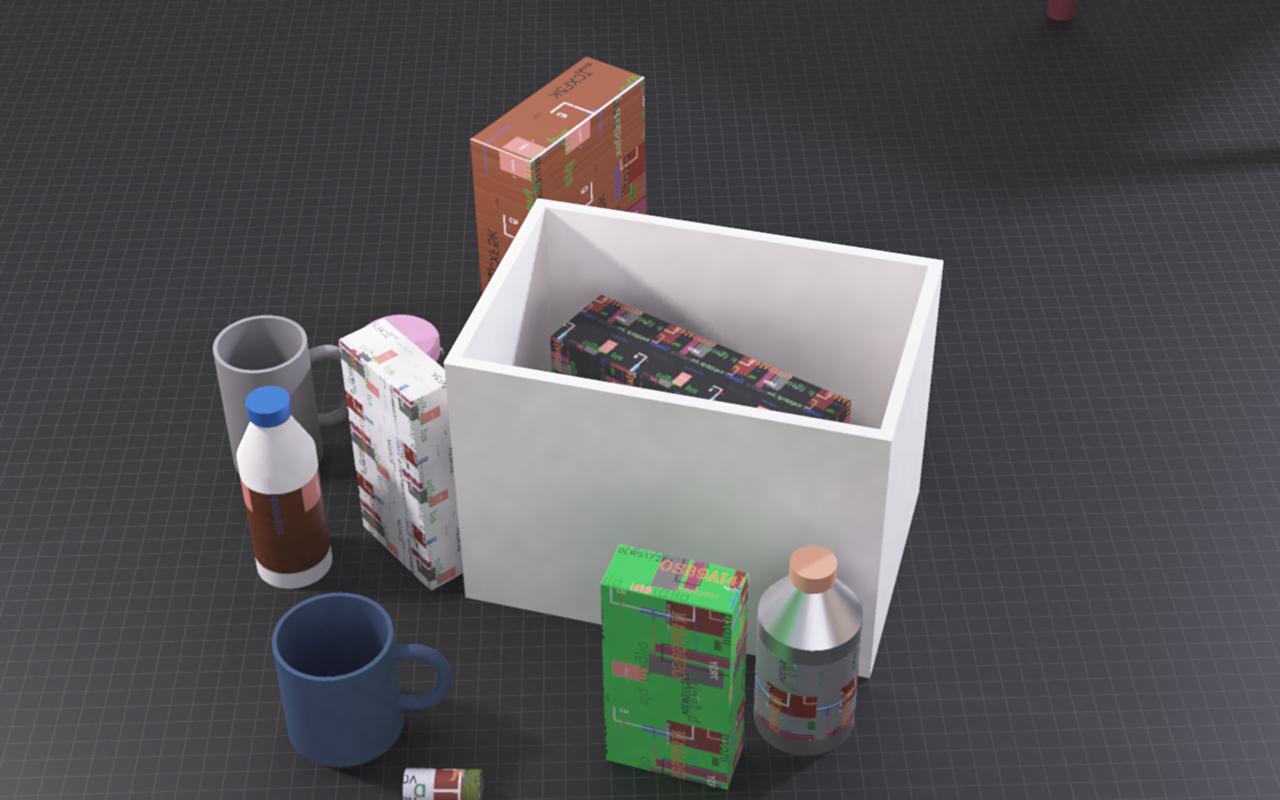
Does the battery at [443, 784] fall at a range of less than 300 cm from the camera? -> Yep.
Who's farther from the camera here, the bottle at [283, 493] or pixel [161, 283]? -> Pixel [161, 283].
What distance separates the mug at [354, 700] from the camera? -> ~132 cm.
